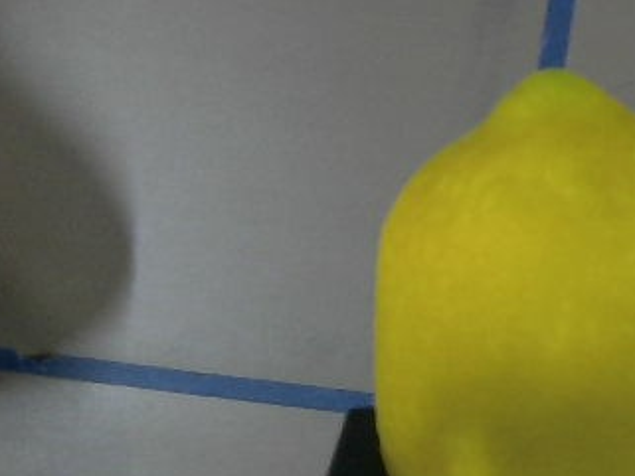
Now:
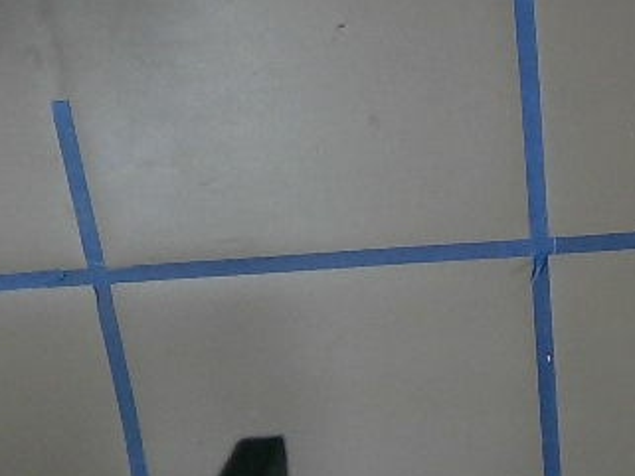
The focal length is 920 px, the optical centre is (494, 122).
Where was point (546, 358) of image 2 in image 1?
out of view
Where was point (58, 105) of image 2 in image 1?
out of view
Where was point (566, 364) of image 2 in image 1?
out of view
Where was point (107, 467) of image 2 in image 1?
out of view
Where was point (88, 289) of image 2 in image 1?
out of view
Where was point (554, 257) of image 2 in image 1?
out of view
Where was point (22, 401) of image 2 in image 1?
out of view
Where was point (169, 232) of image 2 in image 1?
out of view
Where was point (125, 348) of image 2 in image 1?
out of view
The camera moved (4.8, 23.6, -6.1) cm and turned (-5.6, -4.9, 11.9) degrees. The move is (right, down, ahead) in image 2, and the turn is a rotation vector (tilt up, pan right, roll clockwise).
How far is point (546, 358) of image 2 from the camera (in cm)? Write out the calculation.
In image 1: out of view, so can't triangulate
Depth by eye: about 52.2 cm
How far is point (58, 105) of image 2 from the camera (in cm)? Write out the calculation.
In image 1: out of view, so can't triangulate
Depth by eye: about 48.4 cm
